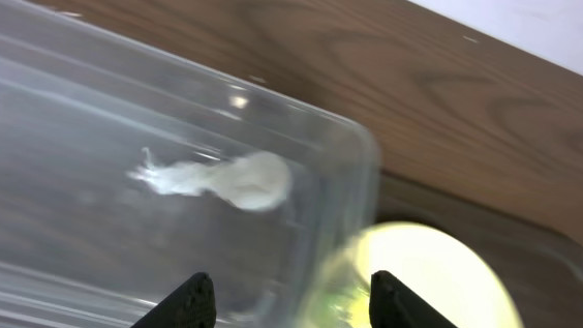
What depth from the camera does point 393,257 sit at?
0.269 metres

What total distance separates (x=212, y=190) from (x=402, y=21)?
0.277 meters

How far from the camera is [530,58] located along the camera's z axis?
0.404 m

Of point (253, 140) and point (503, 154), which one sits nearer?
point (253, 140)

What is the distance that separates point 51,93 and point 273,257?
0.202 m

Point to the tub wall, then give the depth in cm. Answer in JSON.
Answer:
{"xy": [79, 118], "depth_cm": 24.3}

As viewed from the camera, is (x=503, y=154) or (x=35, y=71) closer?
(x=35, y=71)

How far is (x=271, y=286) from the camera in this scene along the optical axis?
23.5cm

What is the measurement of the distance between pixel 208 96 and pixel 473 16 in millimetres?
311

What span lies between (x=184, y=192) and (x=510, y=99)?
358 millimetres

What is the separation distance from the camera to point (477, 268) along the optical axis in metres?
0.269

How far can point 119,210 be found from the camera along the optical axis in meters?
0.229

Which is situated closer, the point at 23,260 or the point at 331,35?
the point at 23,260

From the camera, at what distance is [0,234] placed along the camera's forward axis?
0.208m

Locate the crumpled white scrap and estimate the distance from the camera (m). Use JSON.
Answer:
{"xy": [235, 180], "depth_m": 0.255}

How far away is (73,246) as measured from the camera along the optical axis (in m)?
0.215

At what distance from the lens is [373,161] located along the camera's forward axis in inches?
11.60

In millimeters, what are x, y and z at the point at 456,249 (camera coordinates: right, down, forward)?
(133, 69, 269)

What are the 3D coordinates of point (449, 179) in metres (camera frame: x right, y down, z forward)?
(0.148, 0.015, 0.316)
